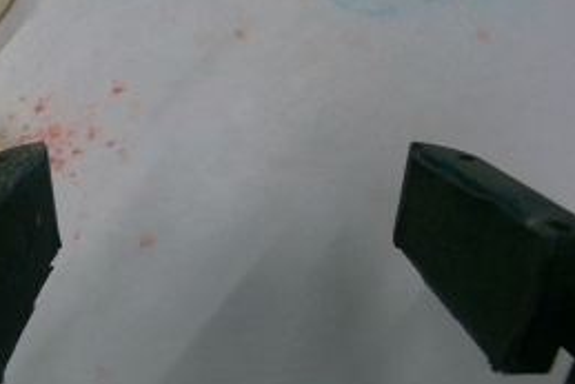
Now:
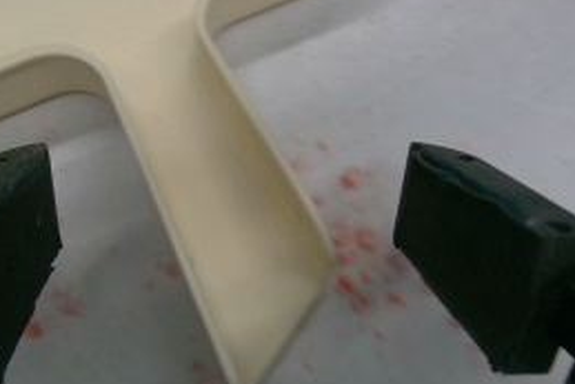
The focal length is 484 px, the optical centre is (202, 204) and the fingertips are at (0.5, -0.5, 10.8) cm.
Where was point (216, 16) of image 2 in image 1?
out of view
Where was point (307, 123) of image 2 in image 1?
[25, 114]
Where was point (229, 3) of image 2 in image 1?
out of view
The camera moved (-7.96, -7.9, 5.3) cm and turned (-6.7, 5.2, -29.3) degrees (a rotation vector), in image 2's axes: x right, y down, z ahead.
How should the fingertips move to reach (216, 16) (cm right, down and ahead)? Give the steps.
Match in image 1: out of view, so can't triangulate
Depth by eye ~ 12.5 cm
Right of the camera = (x - centre x) * depth / focal length = (216 - 202) * 12.5 / 484 = 0.4 cm
Down from the camera = (y - centre y) * depth / focal length = (16 - 204) * 12.5 / 484 = -4.9 cm
Offset = (right, down, depth) - fingertips = (0.4, -4.9, 12.5) - (0.5, -0.5, 10.8) = (-0.1, -4.4, 1.7) cm
If I closed now, would that point be between the fingertips? no
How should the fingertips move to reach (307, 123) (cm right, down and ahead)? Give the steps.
Match in image 1: (25, 114)
Lens distortion: small
Corrected for the turn = (25, 114) rotated by (6.7, -5.2, 29.3) degrees = (55, -41)
Disparity in x = 55 - 307 = -252 px
Pixels from centre = 55 - 202 = -147 px
Depth = (focal length * move right - pixels from centre * move ahead) / disparity = (484 * (-7.96) - (-147) * 5.3) / (-252) = (-3852.64 - (-779.1)) / (-252) = -3073.54 / (-252) = 12.2 cm
Right of the camera = (x - centre x) * depth / focal length = (307 - 202) * 12.2 / 484 = 2.6 cm
Down from the camera = (y - centre y) * depth / focal length = (123 - 204) * 12.2 / 484 = -2.0 cm
Offset = (right, down, depth) - fingertips = (2.6, -2.0, 12.2) - (0.5, -0.5, 10.8) = (2.1, -1.5, 1.4) cm
If I closed now, would that point be between the fingertips? no
